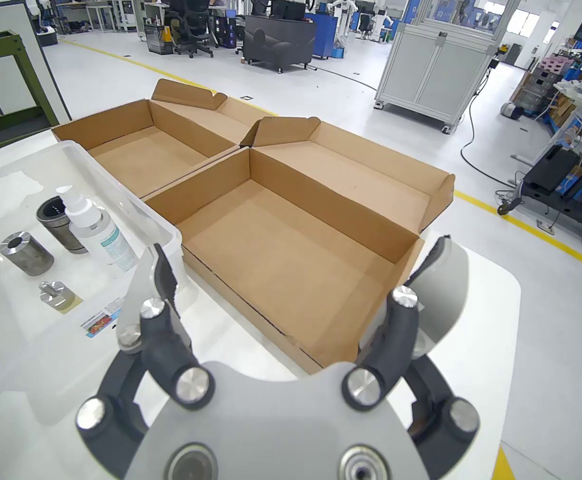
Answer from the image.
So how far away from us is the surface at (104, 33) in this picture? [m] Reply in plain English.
4.04 m.

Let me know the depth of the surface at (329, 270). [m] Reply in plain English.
Approximately 0.34 m.

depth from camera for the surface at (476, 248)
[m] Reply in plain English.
Estimated at 1.29 m.

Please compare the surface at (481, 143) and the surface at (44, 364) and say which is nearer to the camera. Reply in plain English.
The surface at (44, 364) is nearer the lens.

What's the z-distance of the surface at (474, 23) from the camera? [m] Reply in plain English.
The camera is 1.94 m from the surface at (474, 23).

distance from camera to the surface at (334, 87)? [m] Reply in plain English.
It's about 2.99 m away.

